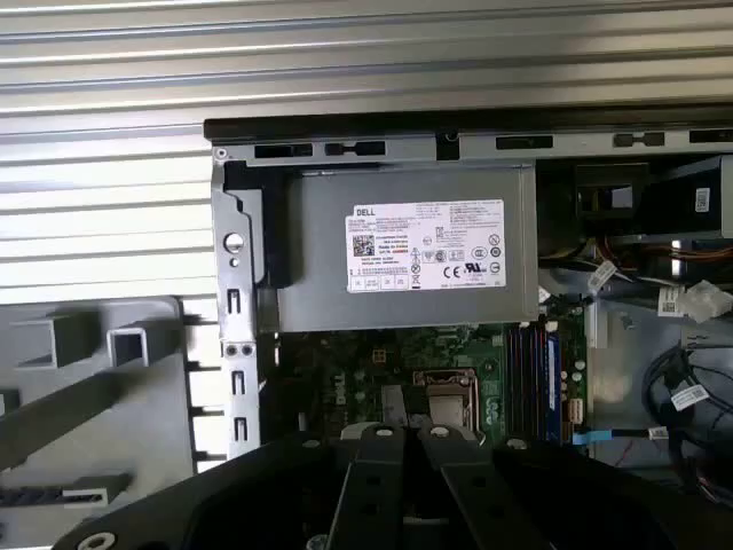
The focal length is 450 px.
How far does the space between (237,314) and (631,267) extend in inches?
11.83

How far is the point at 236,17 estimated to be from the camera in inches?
14.29

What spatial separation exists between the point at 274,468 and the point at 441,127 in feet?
0.541

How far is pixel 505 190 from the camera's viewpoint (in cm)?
22.2

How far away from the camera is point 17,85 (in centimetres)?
36.9

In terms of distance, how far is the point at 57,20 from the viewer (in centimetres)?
36.5

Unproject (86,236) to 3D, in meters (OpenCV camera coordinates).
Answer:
(-0.235, -0.036, 0.376)

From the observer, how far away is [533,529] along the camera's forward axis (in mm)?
75

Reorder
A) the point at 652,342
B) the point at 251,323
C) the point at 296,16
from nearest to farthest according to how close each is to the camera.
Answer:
the point at 251,323 < the point at 296,16 < the point at 652,342

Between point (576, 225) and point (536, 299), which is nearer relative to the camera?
point (536, 299)

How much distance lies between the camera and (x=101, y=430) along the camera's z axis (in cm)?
37.9

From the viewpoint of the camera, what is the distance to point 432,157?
211 millimetres

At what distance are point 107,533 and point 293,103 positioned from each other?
345 mm

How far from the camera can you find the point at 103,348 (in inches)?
14.82

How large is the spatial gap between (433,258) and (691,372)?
28.1 cm

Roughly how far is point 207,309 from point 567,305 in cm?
29.9

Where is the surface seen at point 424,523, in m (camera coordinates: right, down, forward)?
(0.011, 0.048, 0.089)

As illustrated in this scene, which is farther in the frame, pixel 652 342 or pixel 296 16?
pixel 652 342

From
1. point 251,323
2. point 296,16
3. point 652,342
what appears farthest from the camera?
point 652,342

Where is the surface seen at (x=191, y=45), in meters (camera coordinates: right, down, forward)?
(-0.143, -0.191, 0.365)

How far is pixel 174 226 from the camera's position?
14.77 inches

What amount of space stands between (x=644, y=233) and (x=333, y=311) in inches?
8.19

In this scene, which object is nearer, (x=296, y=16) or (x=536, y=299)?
(x=536, y=299)
